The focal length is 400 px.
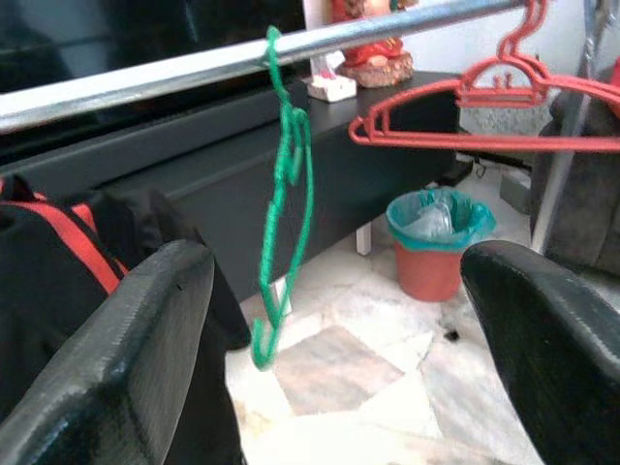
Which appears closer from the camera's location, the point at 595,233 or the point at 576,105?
the point at 576,105

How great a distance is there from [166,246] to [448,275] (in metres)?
1.063

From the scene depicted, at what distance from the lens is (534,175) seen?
1.094m

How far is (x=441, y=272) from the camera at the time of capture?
106.3cm

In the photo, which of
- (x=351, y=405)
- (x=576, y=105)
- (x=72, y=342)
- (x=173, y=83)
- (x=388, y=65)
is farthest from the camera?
(x=388, y=65)

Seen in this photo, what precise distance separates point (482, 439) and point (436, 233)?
507mm

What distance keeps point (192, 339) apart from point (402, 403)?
3.040 feet

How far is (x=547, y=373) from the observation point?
6.8 cm

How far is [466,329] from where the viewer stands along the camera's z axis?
105.6 centimetres

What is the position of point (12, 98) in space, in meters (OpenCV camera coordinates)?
(-0.163, -0.072, 0.210)

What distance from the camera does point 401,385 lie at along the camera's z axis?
945 millimetres

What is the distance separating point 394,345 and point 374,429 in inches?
9.24

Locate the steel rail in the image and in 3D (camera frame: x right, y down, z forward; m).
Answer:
(174, 74), at (-0.090, -0.102, 0.250)

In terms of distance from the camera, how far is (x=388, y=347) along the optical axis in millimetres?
1038

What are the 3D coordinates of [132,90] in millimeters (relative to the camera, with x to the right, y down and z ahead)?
(-113, -88, 241)

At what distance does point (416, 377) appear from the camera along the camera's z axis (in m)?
0.958

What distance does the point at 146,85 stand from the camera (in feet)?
0.803

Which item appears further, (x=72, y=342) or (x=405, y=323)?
(x=405, y=323)
